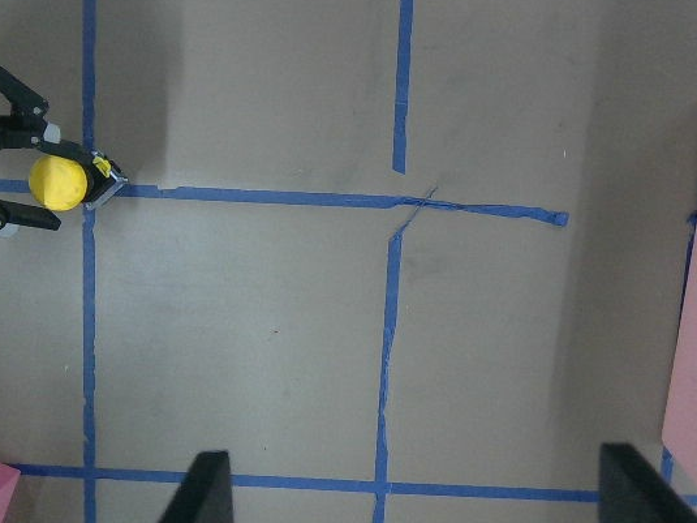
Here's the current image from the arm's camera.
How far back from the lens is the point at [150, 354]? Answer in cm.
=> Approximately 49.8 centimeters.
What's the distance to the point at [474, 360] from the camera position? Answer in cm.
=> Approximately 49.0 centimeters.
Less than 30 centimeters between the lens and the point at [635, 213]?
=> No.
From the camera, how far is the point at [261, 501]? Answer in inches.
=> Approximately 20.2 inches.
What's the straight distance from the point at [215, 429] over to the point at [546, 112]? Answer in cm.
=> Approximately 36.7 centimeters.
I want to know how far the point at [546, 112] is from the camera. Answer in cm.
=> Approximately 45.8 centimeters.
